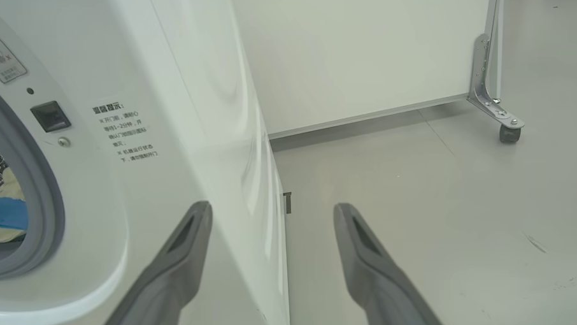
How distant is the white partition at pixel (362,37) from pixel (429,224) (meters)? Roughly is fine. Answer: 0.44 meters
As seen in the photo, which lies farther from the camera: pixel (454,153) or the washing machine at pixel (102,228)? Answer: Pixel (454,153)
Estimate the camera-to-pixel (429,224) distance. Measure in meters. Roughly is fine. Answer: 0.63 meters
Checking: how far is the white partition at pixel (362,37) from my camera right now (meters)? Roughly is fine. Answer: 0.76 meters
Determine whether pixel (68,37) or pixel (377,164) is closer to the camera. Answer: Pixel (68,37)
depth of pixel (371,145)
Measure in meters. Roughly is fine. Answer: 0.88 meters
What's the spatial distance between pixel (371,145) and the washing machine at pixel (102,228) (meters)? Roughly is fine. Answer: 0.74 meters
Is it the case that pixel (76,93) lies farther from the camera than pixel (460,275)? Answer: No
